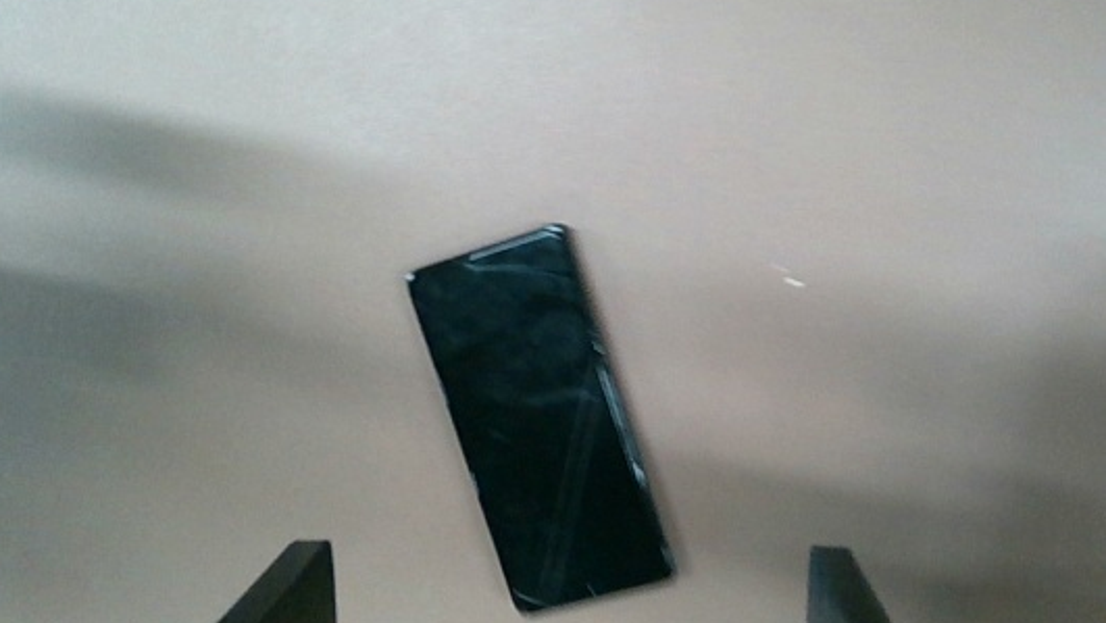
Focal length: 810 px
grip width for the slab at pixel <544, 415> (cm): 7
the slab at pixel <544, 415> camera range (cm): 34
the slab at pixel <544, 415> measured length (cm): 16
